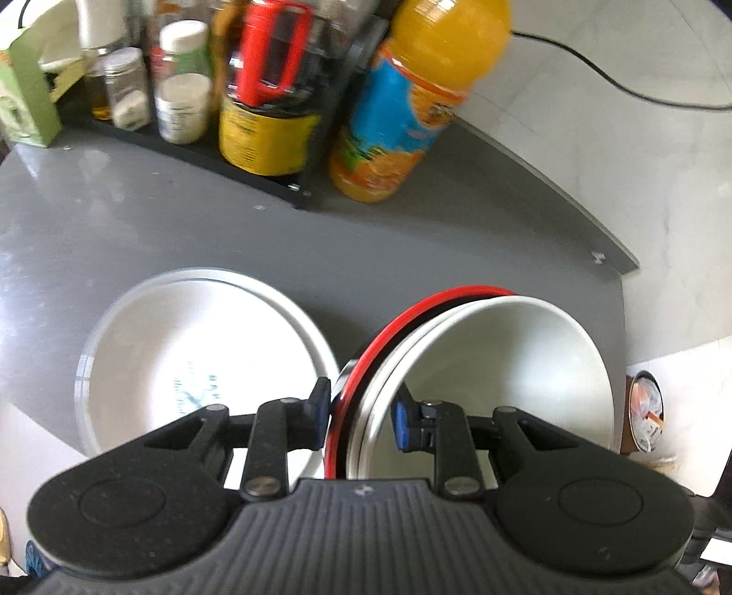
Query: From the camera's point of view, is the white bowl seen at 503,366 or the orange juice bottle seen at 403,115 farther away?
Result: Looks like the orange juice bottle.
Query: Distance of the red-rimmed black bowl seen at 380,348 from the lens?
Result: I'd say 132 mm.
Query: As seen in the photo, which lies farther from the camera: the white plate seen at 183,348 or the spot at 492,210?
Result: It would be the spot at 492,210.
Query: Is the spot at 124,329 nearer than 100 mm to the camera or not?
Result: No
Query: Tell me how far into the scene the spot at 345,193 sits, measured from the camera.
Result: Approximately 350 mm.
Query: How far does the spot at 417,268 lie from the point of view of this shot?
Result: Roughly 357 mm.
Query: Which sits in front relative to the camera, the spot at 226,378 or the spot at 556,264?
Result: The spot at 226,378, it seems.
Query: Does the spot at 467,246 sit beyond the 800 mm mark from the camera?
Result: No
